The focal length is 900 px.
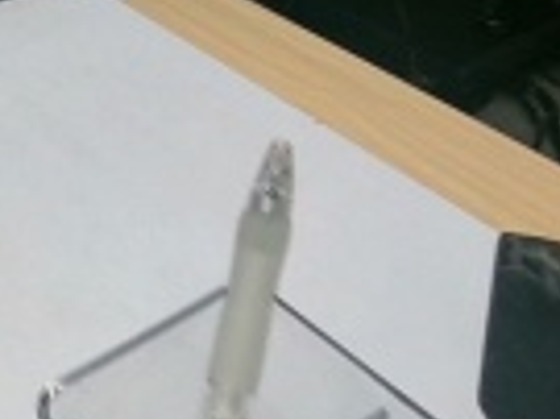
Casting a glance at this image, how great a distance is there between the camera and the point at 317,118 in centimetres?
49.5

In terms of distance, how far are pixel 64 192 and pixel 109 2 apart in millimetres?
190

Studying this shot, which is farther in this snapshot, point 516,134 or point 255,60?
point 516,134

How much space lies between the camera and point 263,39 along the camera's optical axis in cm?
56.0

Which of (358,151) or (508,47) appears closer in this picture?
(358,151)

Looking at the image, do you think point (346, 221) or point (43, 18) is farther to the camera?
point (43, 18)

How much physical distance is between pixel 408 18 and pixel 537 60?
371 mm

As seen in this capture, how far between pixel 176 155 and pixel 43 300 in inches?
4.41

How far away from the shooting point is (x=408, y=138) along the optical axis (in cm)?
48.8

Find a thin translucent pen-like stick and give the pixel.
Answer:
(234, 350)

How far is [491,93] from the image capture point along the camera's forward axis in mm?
1844

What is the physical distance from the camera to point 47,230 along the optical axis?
1.212 feet

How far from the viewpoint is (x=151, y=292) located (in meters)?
0.348

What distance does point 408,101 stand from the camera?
0.520 meters

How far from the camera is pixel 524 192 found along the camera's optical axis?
46.2 cm

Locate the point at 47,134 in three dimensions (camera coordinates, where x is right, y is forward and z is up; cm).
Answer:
(-11.2, 42.3, 3.6)

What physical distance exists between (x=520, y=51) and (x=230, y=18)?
1.371 metres

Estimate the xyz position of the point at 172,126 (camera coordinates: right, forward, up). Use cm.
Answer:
(-5.4, 44.0, 4.0)
